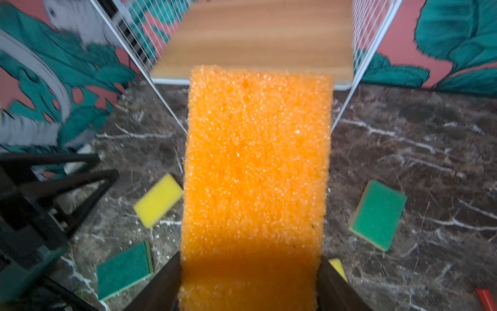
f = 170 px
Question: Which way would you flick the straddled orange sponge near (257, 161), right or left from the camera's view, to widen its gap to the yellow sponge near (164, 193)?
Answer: right

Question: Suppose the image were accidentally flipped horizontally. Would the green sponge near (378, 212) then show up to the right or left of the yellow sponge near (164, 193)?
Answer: left

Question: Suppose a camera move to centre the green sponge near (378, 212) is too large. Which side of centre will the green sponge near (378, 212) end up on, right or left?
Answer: left

